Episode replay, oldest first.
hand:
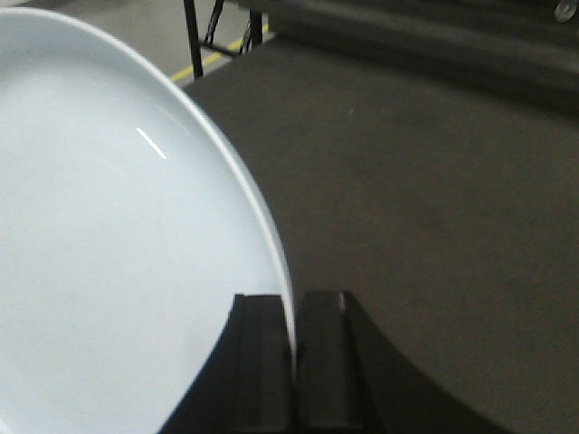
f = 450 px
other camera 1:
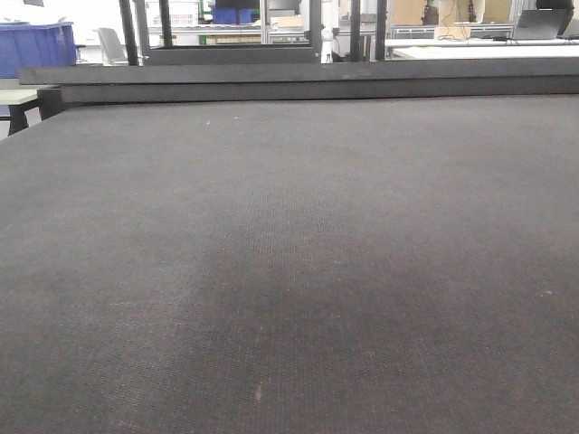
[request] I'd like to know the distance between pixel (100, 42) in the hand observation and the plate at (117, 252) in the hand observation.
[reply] 64mm
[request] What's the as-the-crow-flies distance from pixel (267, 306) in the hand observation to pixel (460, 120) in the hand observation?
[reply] 748mm
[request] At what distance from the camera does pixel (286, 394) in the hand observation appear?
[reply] 83mm
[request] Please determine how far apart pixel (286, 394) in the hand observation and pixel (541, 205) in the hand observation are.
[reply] 636mm
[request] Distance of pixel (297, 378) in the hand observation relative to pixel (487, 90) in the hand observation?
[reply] 850mm
